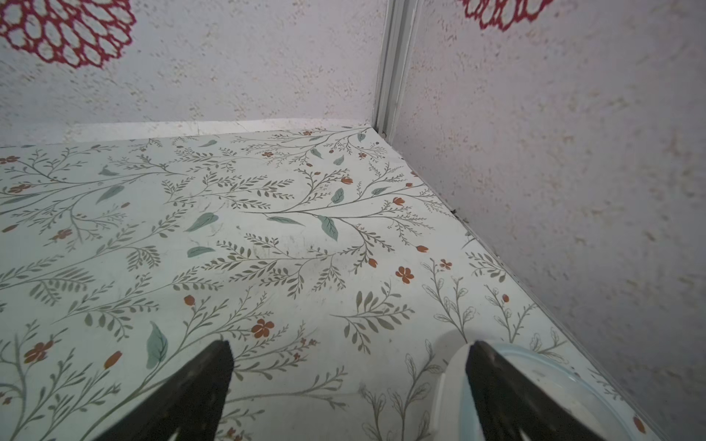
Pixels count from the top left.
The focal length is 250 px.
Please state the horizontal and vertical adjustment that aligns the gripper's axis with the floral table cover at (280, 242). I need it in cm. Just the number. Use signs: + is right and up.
-7.2, -4.6
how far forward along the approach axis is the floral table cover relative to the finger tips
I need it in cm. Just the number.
14.9
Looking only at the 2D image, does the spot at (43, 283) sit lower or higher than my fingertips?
higher
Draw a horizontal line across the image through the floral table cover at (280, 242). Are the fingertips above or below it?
below
